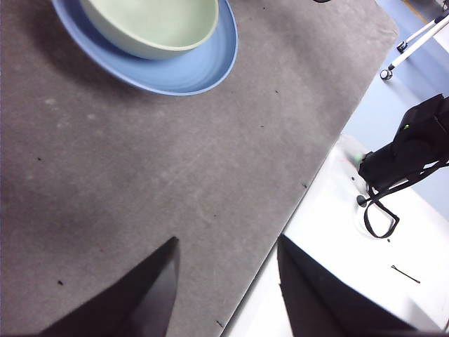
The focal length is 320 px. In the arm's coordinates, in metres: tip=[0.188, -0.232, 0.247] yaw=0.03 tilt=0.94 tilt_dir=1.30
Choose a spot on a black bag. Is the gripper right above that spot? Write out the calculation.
Black bag: pixel (410, 147)
Spot straight below the gripper: (142, 311)
Gap right in the image ≈ 0.307 m
Gap up in the image ≈ 0.200 m
Image right, in the arm's axes = (cos(yaw), sin(yaw)) = (cos(0.03), sin(0.03)) = (1.000, 0.030)
Image up, in the arm's axes = (-sin(yaw), cos(yaw)) = (-0.030, 1.000)
Move = gap right × image right + gap up × image up = 0.307 × (1.000, 0.030) + 0.200 × (-0.030, 1.000) = (0.301, 0.209) m
New position = tip + move = (0.188, -0.232) + (0.301, 0.209) = (0.489, -0.023) m
Distance to move = √(0.301² + 0.209²) = 0.366 m
Lined up (within 0.02 m)? 0.366 ≥ 0.02, so no
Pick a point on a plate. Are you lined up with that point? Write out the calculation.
Plate: pixel (190, 67)
Spot straight below the gripper: (142, 311)
Gap right in the image ≈ 0.013 m
Gap up in the image ≈ 0.273 m
Image right, in the arm's axes = (cos(yaw), sin(yaw)) = (cos(0.03), sin(0.03)) = (1.000, 0.030)
Image up, in the arm's axes = (-sin(yaw), cos(yaw)) = (-0.030, 1.000)
Move = gap right × image right + gap up × image up = 0.013 × (1.000, 0.030) + 0.273 × (-0.030, 1.000) = (0.005, 0.273) m
New position = tip + move = (0.188, -0.232) + (0.005, 0.273) = (0.193, 0.041) m
Distance to move = √(0.005² + 0.273²) = 0.273 m
Lined up (within 0.02 m)? 0.273 ≥ 0.02, so no
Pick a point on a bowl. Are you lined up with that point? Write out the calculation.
Bowl: pixel (151, 24)
Spot straight below the gripper: (142, 311)
Gap right in the image ≈ -0.041 m (measured in the arm's xy plane; from this camera angle, the point appears right of the landing spot)
Gap up in the image ≈ 0.325 m
Image right, in the arm's axes = (cos(yaw), sin(yaw)) = (cos(0.03), sin(0.03)) = (1.000, 0.030)
Image up, in the arm's axes = (-sin(yaw), cos(yaw)) = (-0.030, 1.000)
Move = gap right × image right + gap up × image up = -0.041 × (1.000, 0.030) + 0.325 × (-0.030, 1.000) = (-0.051, 0.324) m
New position = tip + move = (0.188, -0.232) + (-0.051, 0.324) = (0.137, 0.092) m
Distance to move = √((-0.051)² + 0.324²) = 0.328 m
Lined up (within 0.02 m)? 0.328 ≥ 0.02, so no
